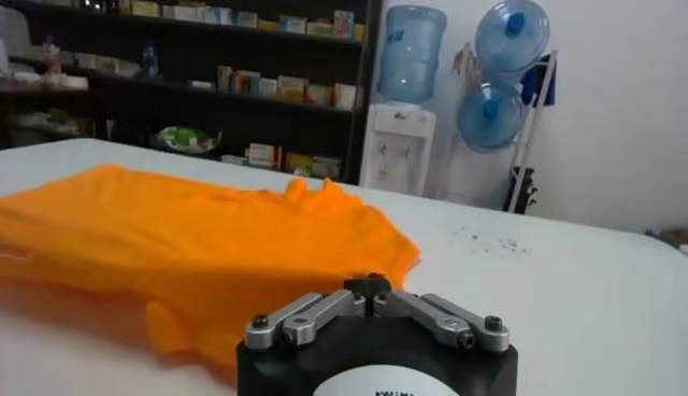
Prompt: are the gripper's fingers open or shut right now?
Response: looks closed

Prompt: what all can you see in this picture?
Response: there's an orange cloth on a white table, a gripper, dark shelves full of small boxes, a water dispenser and big blue water bottles on a rack.

Prompt: Identify the one closer to the camera: the spot at pixel (162,293) or the spot at pixel (667,72).
Response: spot at pixel (162,293)

Prompt: the T-shirt at (195,238) further from lens than the spot at pixel (541,36)
True or false?
Response: False.

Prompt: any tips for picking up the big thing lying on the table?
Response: pinch a raised fold of the orange fabric and lift it slowly so it doesn't drag or snag.

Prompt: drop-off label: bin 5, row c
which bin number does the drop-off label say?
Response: the label says bin 5.

Prompt: Find the depth of the spot at pixel (249,55). Give it in millimetres. Digits only.
Response: 1947

Prompt: Which is further off, the spot at pixel (377,236) or the spot at pixel (103,309)?
Response: spot at pixel (377,236)

